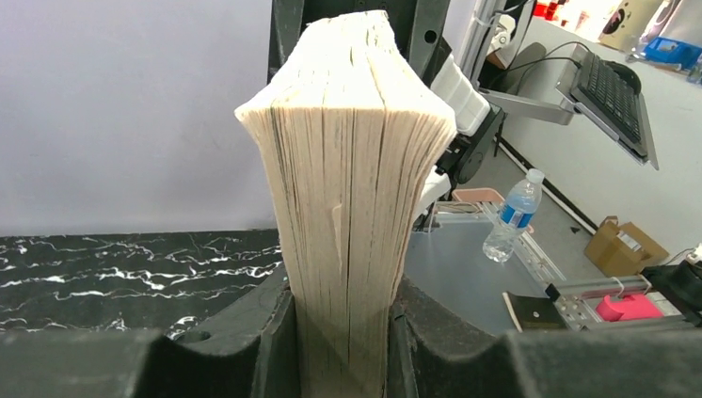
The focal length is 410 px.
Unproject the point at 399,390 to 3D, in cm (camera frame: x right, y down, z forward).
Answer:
(0.9, 3.6, 7.5)

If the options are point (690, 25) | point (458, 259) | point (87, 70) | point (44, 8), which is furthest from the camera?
point (690, 25)

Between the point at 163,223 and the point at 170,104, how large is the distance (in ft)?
0.853

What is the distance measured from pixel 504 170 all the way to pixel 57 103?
2.896 m

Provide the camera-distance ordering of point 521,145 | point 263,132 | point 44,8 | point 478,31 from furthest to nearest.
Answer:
1. point 521,145
2. point 478,31
3. point 44,8
4. point 263,132

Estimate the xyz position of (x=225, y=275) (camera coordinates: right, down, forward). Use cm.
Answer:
(-22.8, 13.8, 73.2)

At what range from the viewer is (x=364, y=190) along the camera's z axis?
0.085 meters

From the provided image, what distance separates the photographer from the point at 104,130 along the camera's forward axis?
0.679 m

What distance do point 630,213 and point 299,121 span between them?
267.0 centimetres

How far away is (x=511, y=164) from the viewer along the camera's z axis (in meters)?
3.138

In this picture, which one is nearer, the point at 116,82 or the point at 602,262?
the point at 116,82

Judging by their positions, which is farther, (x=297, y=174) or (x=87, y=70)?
(x=87, y=70)

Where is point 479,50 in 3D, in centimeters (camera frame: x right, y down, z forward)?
(23.1, -26.7, 73.5)

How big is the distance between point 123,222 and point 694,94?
2.428m

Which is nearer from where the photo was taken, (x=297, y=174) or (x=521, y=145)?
(x=297, y=174)

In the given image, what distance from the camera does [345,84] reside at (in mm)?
87

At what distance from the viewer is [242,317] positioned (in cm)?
8.2

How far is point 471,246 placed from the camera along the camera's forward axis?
36.40 inches

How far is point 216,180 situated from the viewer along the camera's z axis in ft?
2.590

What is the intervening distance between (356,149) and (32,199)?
863 mm

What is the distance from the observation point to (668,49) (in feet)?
6.414

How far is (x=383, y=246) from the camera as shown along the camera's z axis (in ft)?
0.299

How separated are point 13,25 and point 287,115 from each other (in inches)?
27.86
